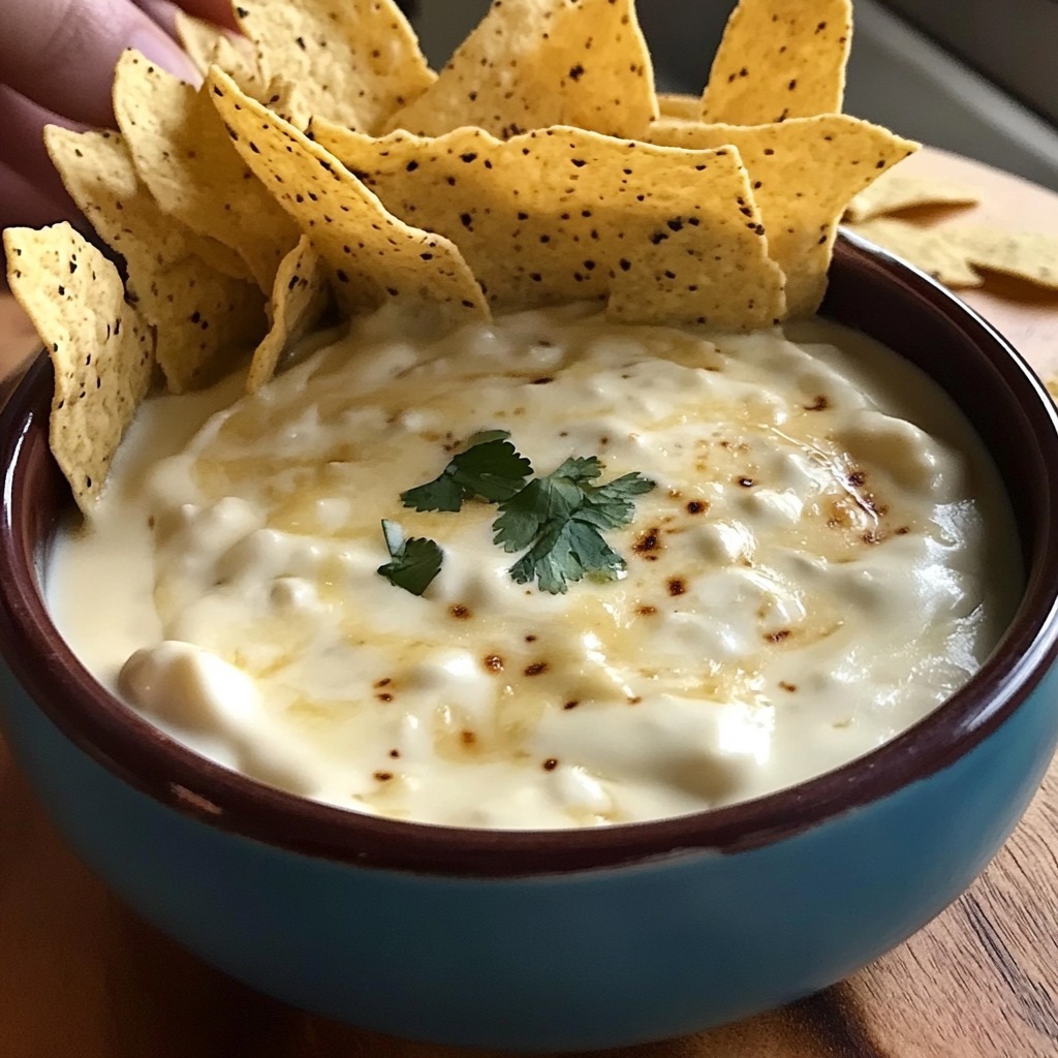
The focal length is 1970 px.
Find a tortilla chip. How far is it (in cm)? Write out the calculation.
Pixel: (582, 220)
Opposite edges: (318, 141), (779, 271)
Apparent size = sqrt((779 - 318)^2 + (271 - 141)^2) = 479 px
Actual size: about 7.1 cm
Depth = focal length * actual size / apparent size = 1970 * 7.1 / 479 = 29.2 cm
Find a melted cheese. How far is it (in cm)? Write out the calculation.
Pixel: (509, 677)
Opposite edges: (57, 596), (1013, 552)
Apparent size = sqrt((1013 - 57)^2 + (596 - 552)^2) = 957 px
Actual size: about 12.4 cm
Depth = focal length * actual size / apparent size = 1970 * 12.4 / 957 = 25.5 cm
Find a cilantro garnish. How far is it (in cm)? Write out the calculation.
Pixel: (566, 524)
Opposite edges: (511, 568), (641, 475)
Apparent size = sqrt((641 - 511)^2 + (568 - 475)^2) = 160 px
Actual size: about 2.1 cm
Depth = focal length * actual size / apparent size = 1970 * 2.1 / 160 = 25.9 cm
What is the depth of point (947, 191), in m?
0.396
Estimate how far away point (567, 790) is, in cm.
22.6
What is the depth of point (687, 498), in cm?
26.8
